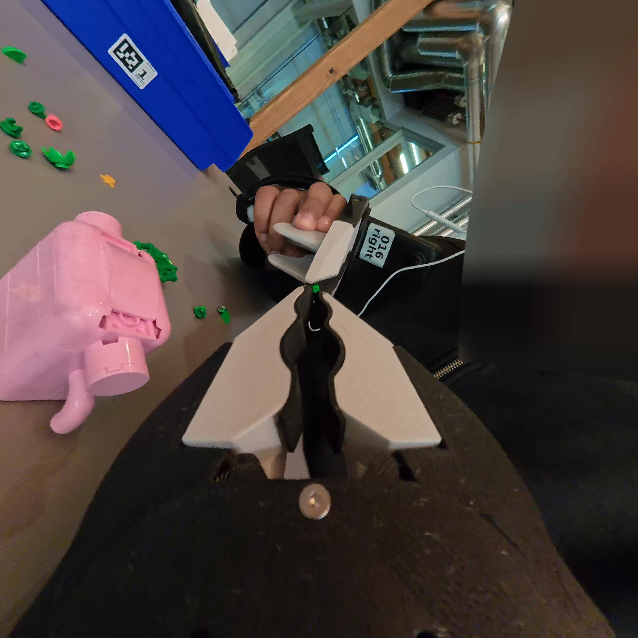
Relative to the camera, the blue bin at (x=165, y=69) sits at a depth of 32.8 cm.
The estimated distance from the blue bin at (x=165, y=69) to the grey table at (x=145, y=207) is 23.6 cm.
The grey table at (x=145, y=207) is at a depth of 22.9 cm.
